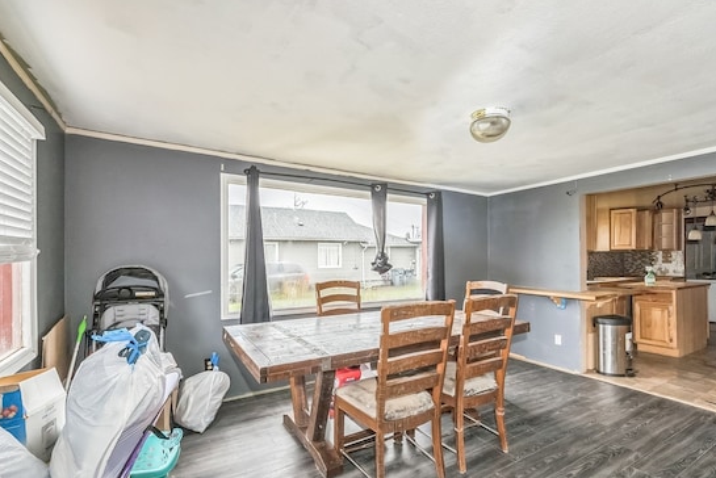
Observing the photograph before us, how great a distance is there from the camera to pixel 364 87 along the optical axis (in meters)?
2.02

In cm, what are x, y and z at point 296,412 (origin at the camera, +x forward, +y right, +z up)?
(259, -46, -132)

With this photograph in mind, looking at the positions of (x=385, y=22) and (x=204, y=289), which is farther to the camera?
(x=204, y=289)

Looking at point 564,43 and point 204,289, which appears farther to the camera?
point 204,289

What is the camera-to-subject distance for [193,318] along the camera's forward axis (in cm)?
311

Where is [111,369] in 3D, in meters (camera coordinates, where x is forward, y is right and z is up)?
(1.22, -0.86, -0.46)

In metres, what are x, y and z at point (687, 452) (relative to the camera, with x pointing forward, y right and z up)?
(2.23, 2.24, -1.45)

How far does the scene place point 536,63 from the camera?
173cm

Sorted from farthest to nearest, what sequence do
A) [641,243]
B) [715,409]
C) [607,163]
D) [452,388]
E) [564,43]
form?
[641,243], [607,163], [715,409], [452,388], [564,43]

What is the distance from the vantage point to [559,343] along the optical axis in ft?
13.5

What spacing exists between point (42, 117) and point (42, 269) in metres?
0.94

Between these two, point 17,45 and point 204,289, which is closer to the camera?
point 17,45

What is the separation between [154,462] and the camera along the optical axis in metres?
1.68

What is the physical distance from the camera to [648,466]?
82.2 inches

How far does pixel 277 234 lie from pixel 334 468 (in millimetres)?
2225

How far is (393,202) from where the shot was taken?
176 inches

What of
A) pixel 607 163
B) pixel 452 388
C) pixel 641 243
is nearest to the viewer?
pixel 452 388

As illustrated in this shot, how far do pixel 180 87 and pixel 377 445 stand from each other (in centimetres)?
229

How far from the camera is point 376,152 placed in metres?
3.26

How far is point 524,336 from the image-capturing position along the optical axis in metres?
4.49

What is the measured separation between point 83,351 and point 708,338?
26.6 ft

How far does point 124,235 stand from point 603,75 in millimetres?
3462

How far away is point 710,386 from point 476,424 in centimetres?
268
